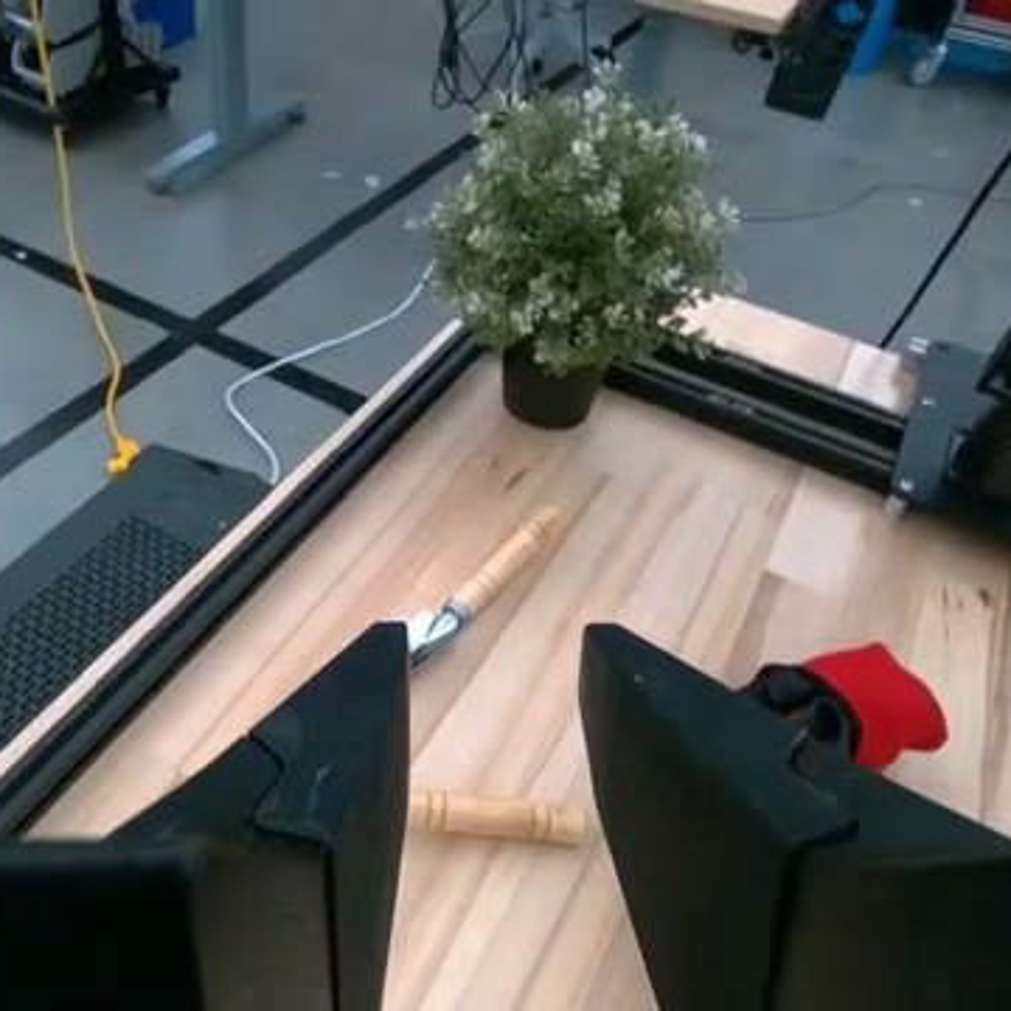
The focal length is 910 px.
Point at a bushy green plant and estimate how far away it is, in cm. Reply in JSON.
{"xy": [574, 228], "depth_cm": 51.0}
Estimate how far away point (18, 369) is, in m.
2.00
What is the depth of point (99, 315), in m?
2.16
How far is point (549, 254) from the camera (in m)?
0.52
